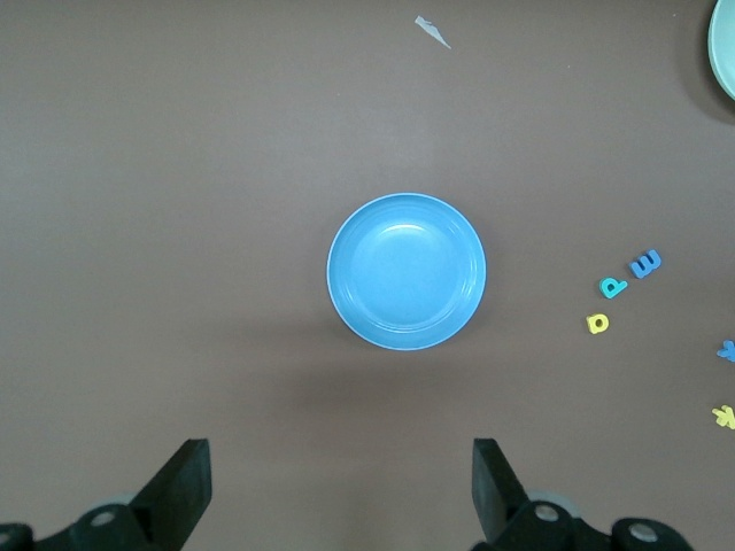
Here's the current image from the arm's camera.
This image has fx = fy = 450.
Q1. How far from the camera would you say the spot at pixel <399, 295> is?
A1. Roughly 57.3 cm from the viewpoint.

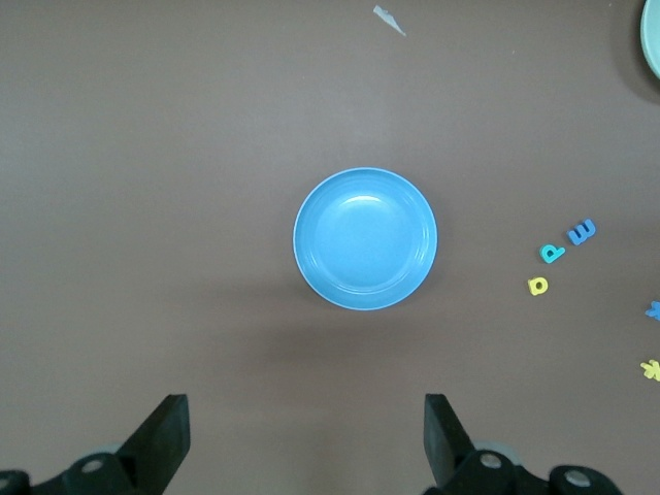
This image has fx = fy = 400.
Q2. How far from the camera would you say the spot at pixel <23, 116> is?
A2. Roughly 54.3 cm from the viewpoint.

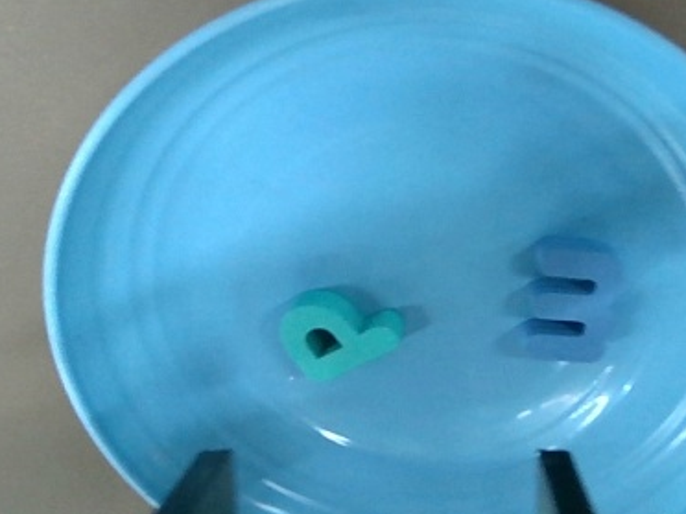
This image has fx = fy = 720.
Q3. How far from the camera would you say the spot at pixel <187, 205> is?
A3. Roughly 19.0 cm from the viewpoint.

